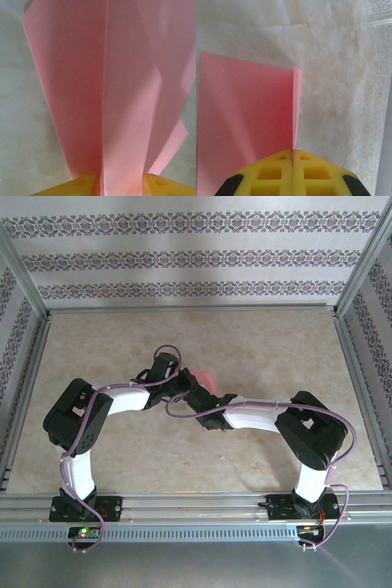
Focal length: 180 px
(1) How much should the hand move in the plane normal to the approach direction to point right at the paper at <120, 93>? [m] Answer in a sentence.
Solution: Move 0.000 metres to the left and 0.039 metres up.
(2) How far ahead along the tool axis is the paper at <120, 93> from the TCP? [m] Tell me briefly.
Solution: 0.026 metres in the pointing direction.
